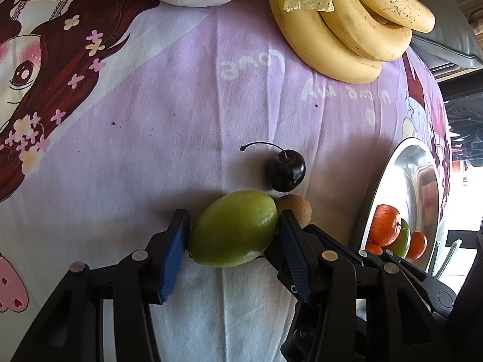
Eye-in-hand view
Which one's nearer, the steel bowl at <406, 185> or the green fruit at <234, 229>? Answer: The green fruit.
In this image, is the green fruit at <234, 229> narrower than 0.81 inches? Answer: Nope.
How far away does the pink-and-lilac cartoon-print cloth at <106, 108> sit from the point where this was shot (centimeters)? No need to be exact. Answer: Roughly 11 centimeters.
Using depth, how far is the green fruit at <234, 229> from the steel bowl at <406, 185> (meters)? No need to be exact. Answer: Roughly 0.21 meters.
